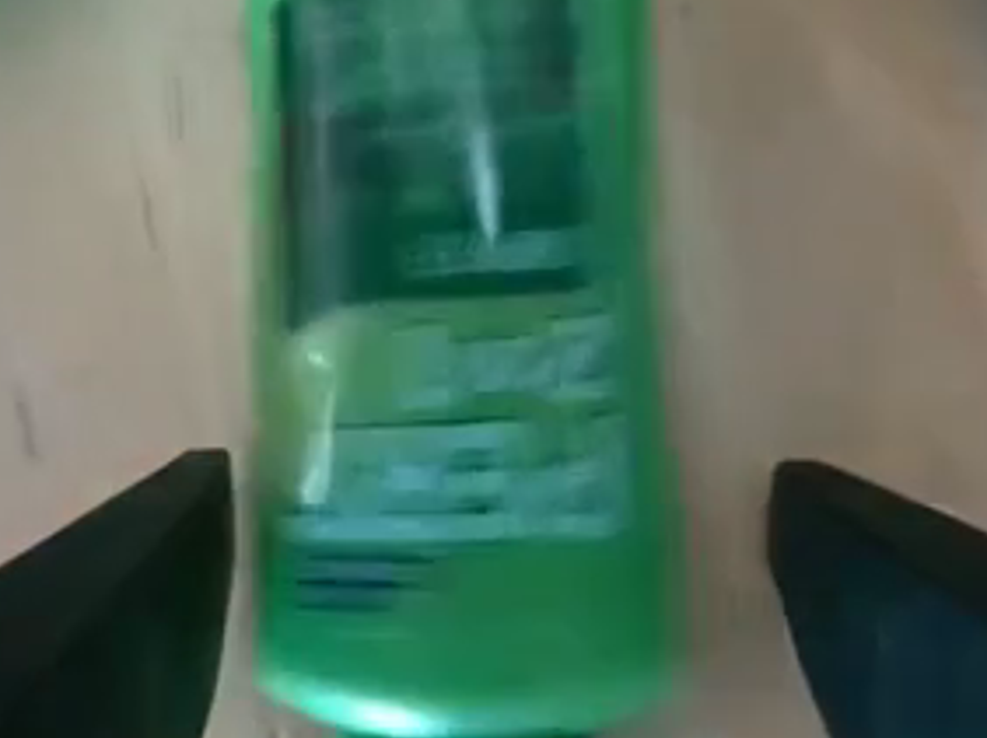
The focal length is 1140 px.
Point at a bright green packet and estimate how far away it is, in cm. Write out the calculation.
Location: (446, 295)
Edge pixels: (263, 355), (659, 346)
Size in pixels = √((659 − 263)² + (355 − 346)²) = 396 px
Real size ≈ 3.3 cm
Depth = focal length × real size / size in pixels = 1140 × 3.3 / 396 = 9.5 cm
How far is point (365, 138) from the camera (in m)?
0.090
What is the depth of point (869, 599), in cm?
8.7
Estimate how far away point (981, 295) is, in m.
0.112
